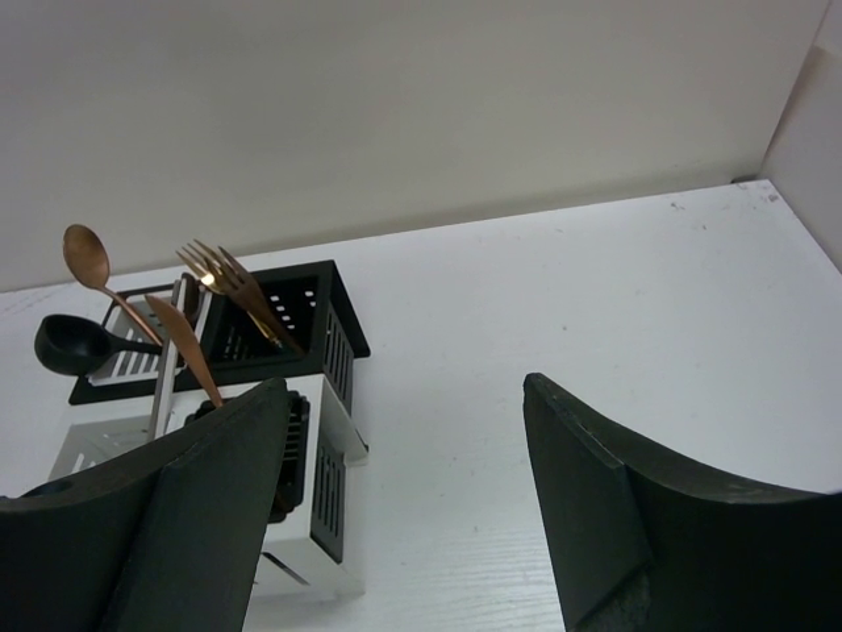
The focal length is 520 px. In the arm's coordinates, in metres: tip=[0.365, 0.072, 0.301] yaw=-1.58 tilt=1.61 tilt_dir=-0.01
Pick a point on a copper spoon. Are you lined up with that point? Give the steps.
Copper spoon: at (86, 257)
Going straight down, the gripper lands at: (485, 617)
Offset right in the image ≈ -0.280 m
Offset up in the image ≈ 0.222 m
Image right, in the arm's axes = (cos(yaw), sin(yaw)) = (cos(-1.58), sin(-1.58)) = (-0.009, -1.000)
Image up, in the arm's axes = (-sin(yaw), cos(yaw)) = (1.000, -0.009)
Move = offset right × image right + offset up × image up = -0.280 × (-0.009, -1.000) + 0.222 × (1.000, -0.009) = (0.225, 0.278) m
Goal = tip + move = (0.365, 0.072) + (0.225, 0.278) = (0.590, 0.350) m
Distance to move = √(0.225² + 0.278²) = 0.358 m
Lined up (within 0.02 m)? 0.358 ≥ 0.02, so no
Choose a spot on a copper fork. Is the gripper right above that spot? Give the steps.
Copper fork: at (232, 277)
Going straight down, the gripper lands at: (485, 617)
Offset right in the image ≈ -0.165 m
Offset up in the image ≈ 0.206 m
Image right, in the arm's axes = (cos(yaw), sin(yaw)) = (cos(-1.58), sin(-1.58)) = (-0.009, -1.000)
Image up, in the arm's axes = (-sin(yaw), cos(yaw)) = (1.000, -0.009)
Move = offset right × image right + offset up × image up = -0.165 × (-0.009, -1.000) + 0.206 × (1.000, -0.009) = (0.207, 0.163) m
Goal = tip + move = (0.365, 0.072) + (0.207, 0.163) = (0.572, 0.235) m
Distance to move = √(0.207² + 0.163²) = 0.263 m
Lined up (within 0.02 m)? 0.263 ≥ 0.02, so no
